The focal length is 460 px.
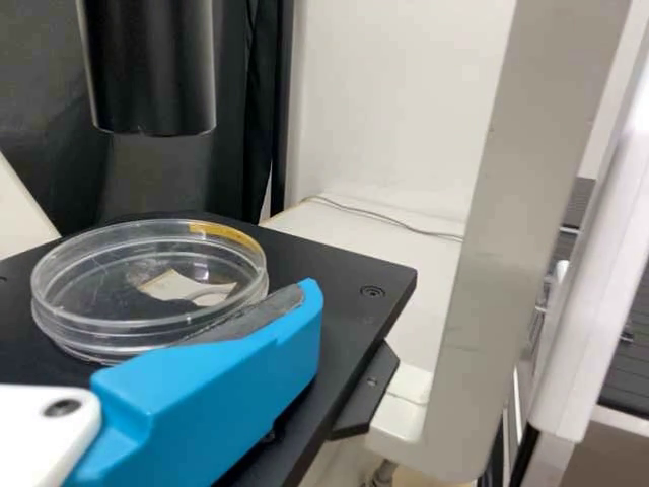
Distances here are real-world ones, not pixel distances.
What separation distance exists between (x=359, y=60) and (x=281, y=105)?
199mm

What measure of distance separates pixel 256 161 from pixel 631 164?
0.949 metres

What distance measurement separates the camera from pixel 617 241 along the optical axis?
0.167 metres

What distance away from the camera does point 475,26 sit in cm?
84.1

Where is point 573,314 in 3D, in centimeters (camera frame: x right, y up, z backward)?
(9.2, -2.6, -17.0)

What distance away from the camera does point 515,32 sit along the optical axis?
11.6 cm

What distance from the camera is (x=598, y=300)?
16.7 centimetres

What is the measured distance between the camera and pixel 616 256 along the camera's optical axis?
0.167 meters

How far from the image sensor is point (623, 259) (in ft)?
0.543

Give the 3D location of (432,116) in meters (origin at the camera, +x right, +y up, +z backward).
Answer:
(0.222, 0.259, -0.938)

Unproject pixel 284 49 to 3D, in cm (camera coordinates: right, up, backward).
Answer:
(-8.5, 41.4, -98.1)

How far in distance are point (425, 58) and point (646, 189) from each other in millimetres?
813

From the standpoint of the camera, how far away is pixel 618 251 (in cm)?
16.6

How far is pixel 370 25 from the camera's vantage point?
36.00 inches

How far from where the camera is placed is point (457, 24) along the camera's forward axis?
2.788 feet
